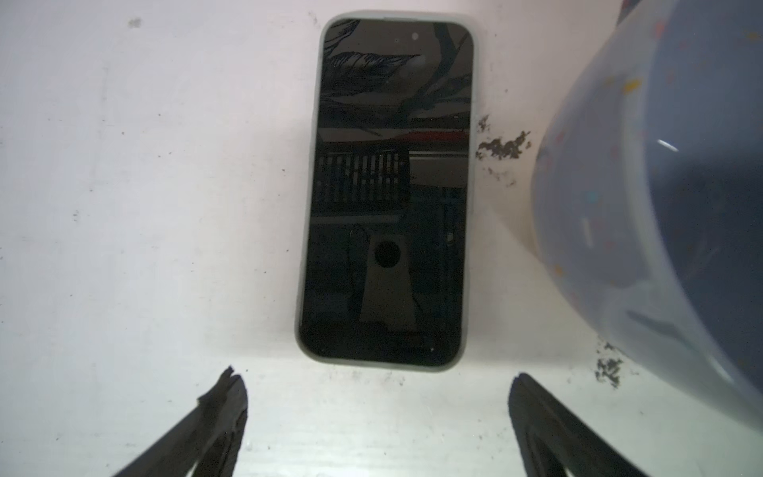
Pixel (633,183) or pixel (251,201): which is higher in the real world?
pixel (633,183)
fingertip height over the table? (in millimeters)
31
